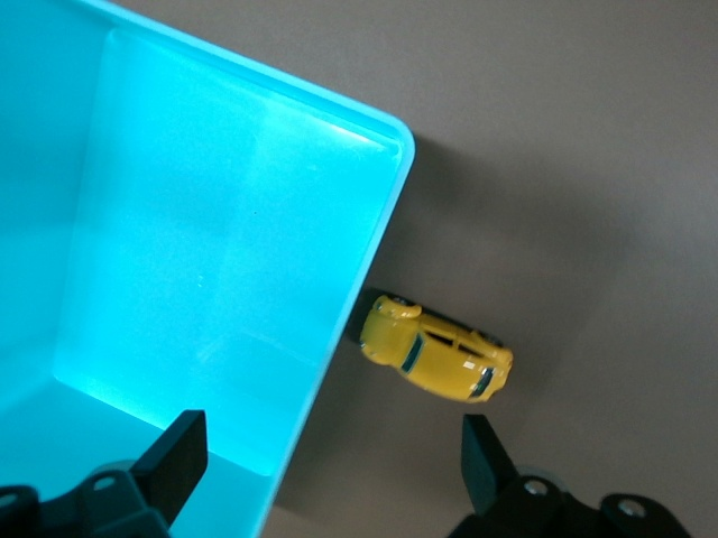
Could you check which is nearer to the camera, the spot at column 465, row 44 or the spot at column 632, row 378? Answer: spot at column 465, row 44
Could you check which is nearer to the camera, the spot at column 169, row 441 or the spot at column 587, row 303? Answer: spot at column 169, row 441
What is the depth value of the spot at column 405, row 332 (inches)? Answer: 11.6
